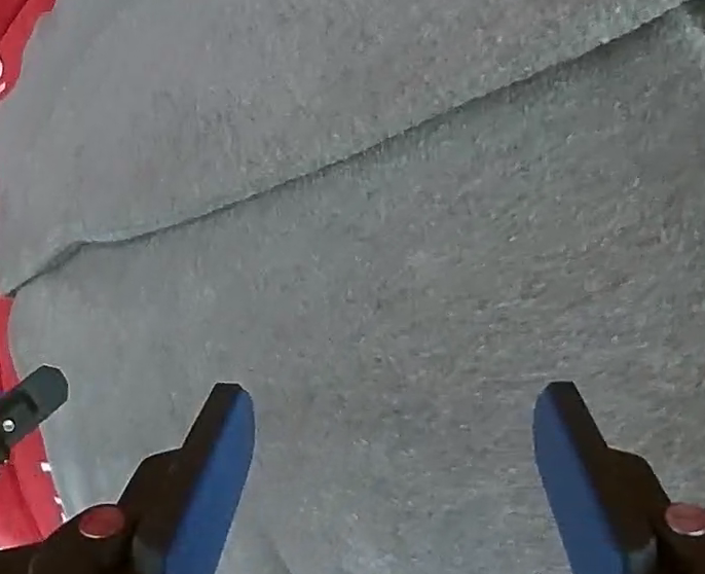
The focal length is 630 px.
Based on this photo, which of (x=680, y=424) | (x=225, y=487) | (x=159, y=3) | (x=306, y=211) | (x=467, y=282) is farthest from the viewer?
(x=159, y=3)

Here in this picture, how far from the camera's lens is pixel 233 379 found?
227mm

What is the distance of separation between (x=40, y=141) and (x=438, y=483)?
1.022 feet

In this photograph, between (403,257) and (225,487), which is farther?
(403,257)

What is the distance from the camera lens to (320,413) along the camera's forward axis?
0.656ft

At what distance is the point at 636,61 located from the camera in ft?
0.420

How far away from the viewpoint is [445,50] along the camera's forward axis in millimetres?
161

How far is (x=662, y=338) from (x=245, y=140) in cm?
15.1

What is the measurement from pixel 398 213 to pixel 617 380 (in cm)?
7.5

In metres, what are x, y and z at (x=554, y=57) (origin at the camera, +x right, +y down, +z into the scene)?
(0.048, -0.055, 0.140)

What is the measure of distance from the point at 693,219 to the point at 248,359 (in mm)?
153

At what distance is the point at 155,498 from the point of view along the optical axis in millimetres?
89

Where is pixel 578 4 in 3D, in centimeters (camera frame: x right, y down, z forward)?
(5.4, -6.7, 13.4)

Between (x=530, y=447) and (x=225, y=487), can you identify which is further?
(x=530, y=447)

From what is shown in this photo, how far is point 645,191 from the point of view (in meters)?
0.131

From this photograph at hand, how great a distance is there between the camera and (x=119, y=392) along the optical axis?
0.287 metres

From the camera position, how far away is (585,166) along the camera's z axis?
0.458 ft

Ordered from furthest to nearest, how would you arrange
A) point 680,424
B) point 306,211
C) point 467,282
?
1. point 306,211
2. point 467,282
3. point 680,424

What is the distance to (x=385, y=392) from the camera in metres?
0.183

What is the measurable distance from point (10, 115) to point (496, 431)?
1.305ft

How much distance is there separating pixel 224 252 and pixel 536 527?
14.0 cm

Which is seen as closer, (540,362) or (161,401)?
(540,362)

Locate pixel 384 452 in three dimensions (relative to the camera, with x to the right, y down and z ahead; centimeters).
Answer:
(0.9, 4.9, 18.5)
